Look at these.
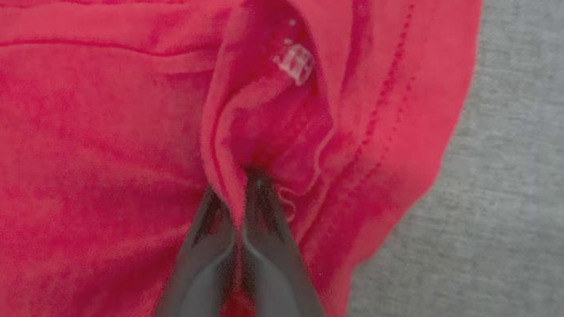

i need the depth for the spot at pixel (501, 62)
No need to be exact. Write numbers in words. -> Ten centimetres
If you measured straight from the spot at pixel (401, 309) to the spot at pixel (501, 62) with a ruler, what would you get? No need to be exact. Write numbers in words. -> Six centimetres
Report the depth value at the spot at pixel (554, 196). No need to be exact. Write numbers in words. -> Ten centimetres
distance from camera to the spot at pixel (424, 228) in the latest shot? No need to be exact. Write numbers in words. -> Ten centimetres
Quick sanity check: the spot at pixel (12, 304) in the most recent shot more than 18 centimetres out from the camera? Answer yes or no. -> No
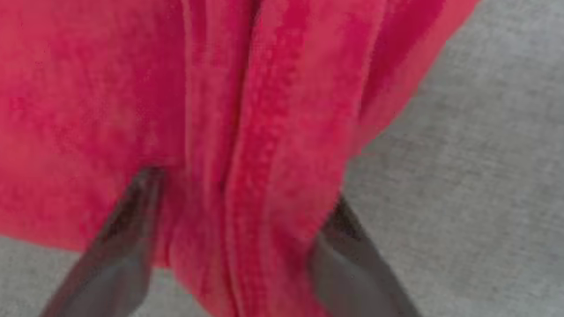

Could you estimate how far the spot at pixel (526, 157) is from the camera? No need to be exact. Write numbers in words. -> Ten centimetres
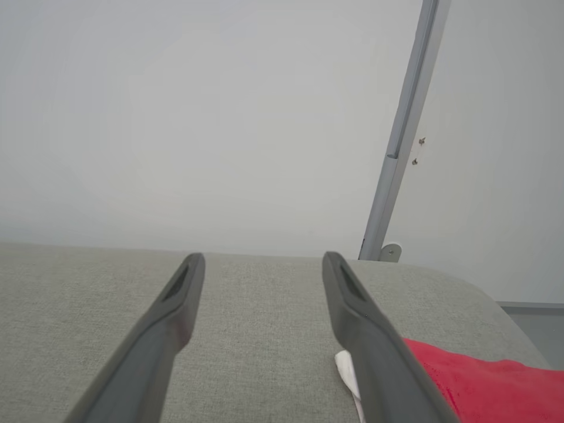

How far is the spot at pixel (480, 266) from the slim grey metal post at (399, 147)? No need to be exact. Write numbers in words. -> Thirty-nine centimetres
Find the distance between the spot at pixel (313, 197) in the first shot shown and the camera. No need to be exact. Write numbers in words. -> Ten centimetres
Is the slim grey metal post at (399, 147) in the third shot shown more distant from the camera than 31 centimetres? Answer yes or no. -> Yes
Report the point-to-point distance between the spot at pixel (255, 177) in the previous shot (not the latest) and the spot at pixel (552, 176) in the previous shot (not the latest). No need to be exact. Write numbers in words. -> Six centimetres
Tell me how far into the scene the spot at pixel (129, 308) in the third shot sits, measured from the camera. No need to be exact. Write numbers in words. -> Twenty-seven centimetres
